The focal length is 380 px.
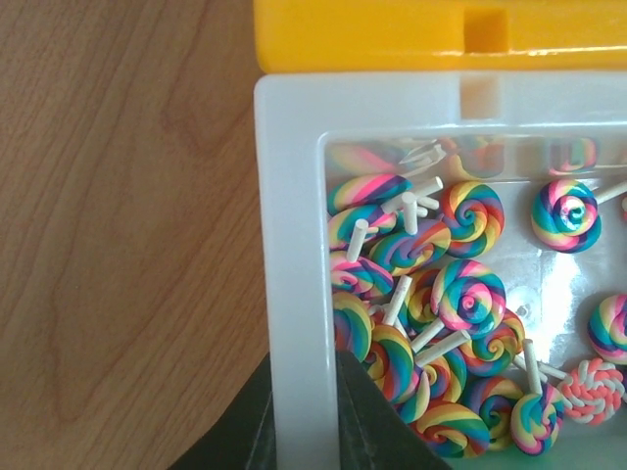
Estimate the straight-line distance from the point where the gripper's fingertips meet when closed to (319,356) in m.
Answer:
0.037

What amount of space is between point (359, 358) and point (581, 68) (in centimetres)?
8.7

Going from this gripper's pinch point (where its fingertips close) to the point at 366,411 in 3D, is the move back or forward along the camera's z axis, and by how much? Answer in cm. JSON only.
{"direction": "back", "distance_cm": 3.3}

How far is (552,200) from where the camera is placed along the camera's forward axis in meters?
0.132

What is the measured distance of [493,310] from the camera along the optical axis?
0.412 ft

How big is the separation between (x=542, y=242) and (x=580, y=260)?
1.7 cm

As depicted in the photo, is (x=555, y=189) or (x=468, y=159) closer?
(x=468, y=159)

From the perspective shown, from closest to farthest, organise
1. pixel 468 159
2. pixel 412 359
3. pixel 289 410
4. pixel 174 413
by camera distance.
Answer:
pixel 289 410
pixel 468 159
pixel 412 359
pixel 174 413

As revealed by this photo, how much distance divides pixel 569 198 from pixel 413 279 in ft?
0.204

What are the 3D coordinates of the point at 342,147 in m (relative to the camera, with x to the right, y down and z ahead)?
(0.006, -0.015, 0.065)

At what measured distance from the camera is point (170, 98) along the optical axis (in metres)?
0.132

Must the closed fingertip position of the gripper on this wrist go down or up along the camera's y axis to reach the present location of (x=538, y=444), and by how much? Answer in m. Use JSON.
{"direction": "down", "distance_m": 0.036}

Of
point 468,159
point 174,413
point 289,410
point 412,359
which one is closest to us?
point 289,410

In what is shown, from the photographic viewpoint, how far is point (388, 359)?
11.5 cm

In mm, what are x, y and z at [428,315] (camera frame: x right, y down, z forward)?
(40, 27, 130)

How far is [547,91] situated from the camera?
0.060m

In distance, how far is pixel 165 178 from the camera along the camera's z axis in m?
0.133

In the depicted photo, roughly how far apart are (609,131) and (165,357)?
13.8 cm

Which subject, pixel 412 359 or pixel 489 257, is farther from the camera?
pixel 489 257

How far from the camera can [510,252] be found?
0.454 ft

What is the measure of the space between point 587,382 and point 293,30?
0.156 metres

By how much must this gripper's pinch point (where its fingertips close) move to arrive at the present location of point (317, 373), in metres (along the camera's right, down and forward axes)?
(0.001, -0.012, -0.034)

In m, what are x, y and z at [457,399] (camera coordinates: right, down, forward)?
(0.048, 0.053, 0.124)

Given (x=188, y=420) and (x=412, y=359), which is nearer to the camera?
(x=412, y=359)

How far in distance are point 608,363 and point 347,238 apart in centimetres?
11.3

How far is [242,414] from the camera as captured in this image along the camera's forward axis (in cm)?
6.1

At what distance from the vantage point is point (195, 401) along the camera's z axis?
0.136 meters
